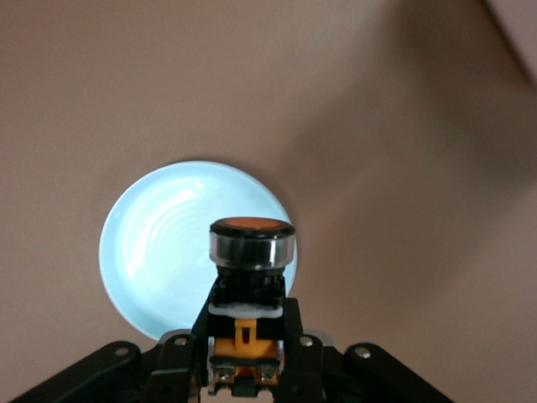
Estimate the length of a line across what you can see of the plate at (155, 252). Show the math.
Actual span ~ 17.8 cm
Edges: (114, 306), (241, 170)
Span in pixels = sqrt((241 - 114)**2 + (306 - 170)**2) = 186 px
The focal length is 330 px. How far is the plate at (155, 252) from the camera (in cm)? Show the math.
Distance from the camera = focal length * actual span / span in pixels = 330 * 17.8 / 186 = 31.6 cm
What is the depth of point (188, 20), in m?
0.294
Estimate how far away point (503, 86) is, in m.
0.328
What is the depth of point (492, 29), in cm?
31.9
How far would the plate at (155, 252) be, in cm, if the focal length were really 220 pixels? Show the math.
Distance from the camera = focal length * actual span / span in pixels = 220 * 17.8 / 186 = 21.1 cm
